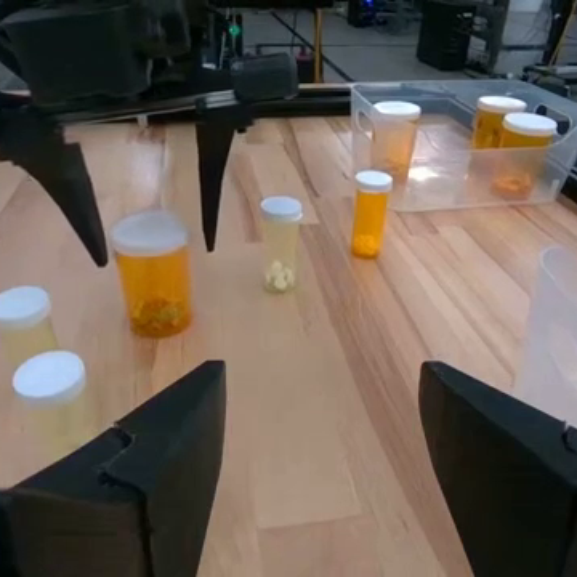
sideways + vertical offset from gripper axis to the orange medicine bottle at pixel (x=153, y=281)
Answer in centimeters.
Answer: Go 8.5 centimeters left and 4.4 centimeters down.
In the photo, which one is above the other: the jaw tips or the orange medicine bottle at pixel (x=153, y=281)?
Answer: In the photo, the orange medicine bottle at pixel (x=153, y=281) is above the jaw tips.
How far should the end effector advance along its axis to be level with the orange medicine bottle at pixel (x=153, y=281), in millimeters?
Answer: Something like 187 millimeters.
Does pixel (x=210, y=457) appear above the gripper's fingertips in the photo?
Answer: No.
